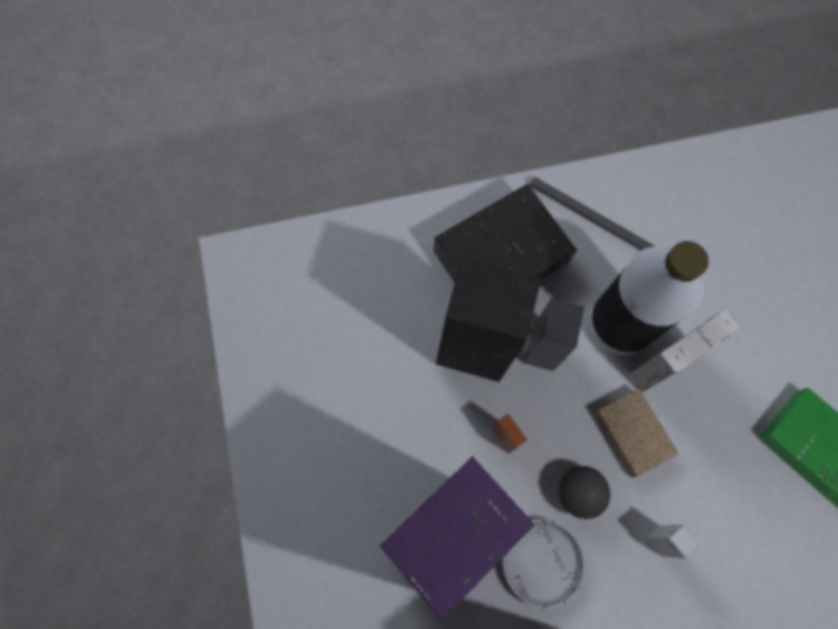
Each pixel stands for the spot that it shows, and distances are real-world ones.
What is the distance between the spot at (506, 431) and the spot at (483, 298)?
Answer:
~154 mm
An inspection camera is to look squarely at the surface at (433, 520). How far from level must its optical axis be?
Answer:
~90 degrees
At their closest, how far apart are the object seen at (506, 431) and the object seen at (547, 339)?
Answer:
~62 mm
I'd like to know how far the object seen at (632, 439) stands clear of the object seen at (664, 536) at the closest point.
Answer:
~47 mm
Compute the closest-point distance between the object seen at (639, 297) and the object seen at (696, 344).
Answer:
~12 mm
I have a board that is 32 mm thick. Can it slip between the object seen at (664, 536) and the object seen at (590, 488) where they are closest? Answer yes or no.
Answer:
Yes
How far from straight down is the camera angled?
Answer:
~16 degrees
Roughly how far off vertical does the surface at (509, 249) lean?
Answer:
~90 degrees
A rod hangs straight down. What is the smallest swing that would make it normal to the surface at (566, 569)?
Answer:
~1 degree
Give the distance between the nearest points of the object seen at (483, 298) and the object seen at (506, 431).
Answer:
~37 mm
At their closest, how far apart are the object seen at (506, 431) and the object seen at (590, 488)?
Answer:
~45 mm
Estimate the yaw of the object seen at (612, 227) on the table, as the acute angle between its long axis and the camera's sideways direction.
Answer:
~33 degrees
